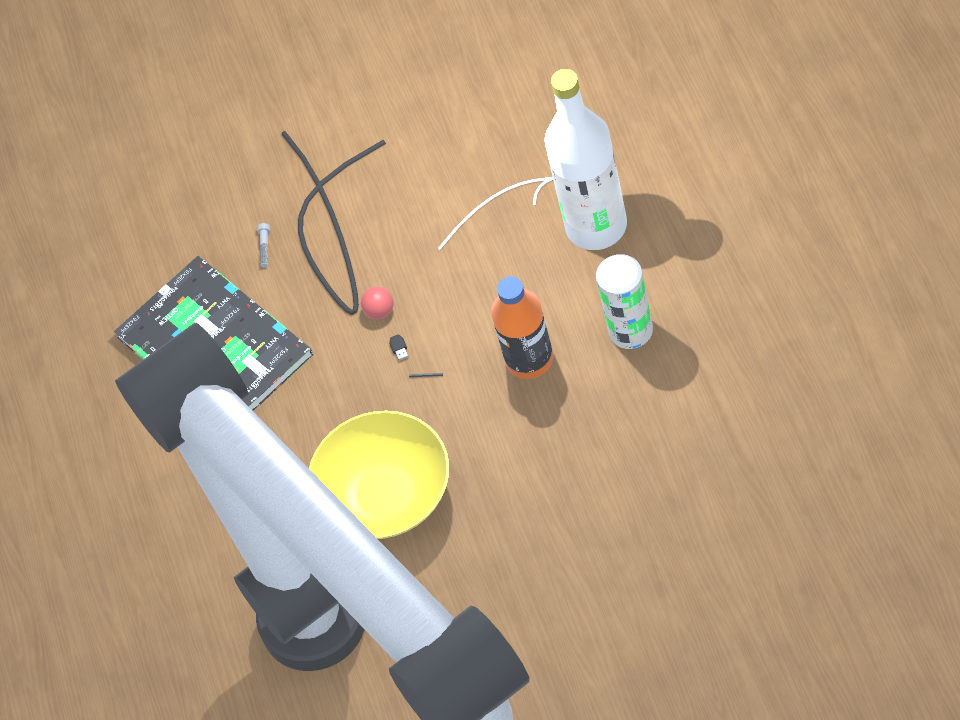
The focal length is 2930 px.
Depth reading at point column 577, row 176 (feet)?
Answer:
11.2 feet
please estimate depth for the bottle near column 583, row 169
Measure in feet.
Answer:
11.1 feet
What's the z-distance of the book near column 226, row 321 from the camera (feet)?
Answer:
11.7 feet
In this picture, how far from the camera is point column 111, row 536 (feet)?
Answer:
11.3 feet
